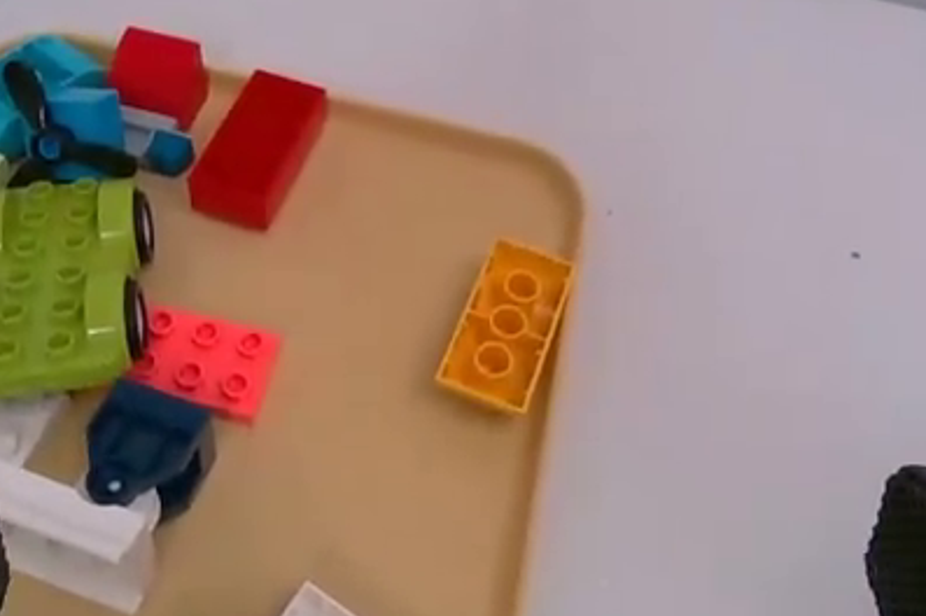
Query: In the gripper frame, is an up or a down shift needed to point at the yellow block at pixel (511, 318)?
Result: Down
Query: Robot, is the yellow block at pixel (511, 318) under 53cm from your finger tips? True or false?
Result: True
